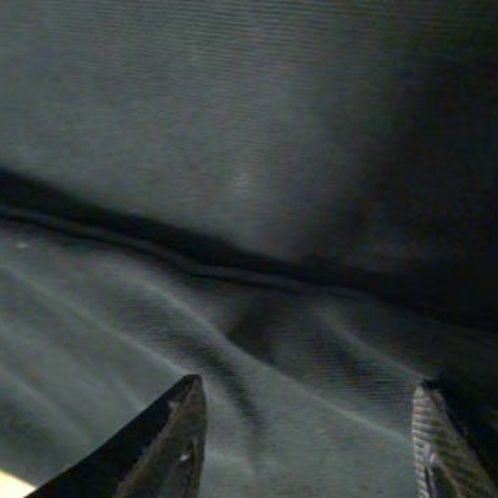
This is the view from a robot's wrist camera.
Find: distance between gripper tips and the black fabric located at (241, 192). It's 5.1 cm.
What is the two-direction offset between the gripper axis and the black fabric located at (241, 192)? Move the gripper 1.6 cm to the left and 3.9 cm up.
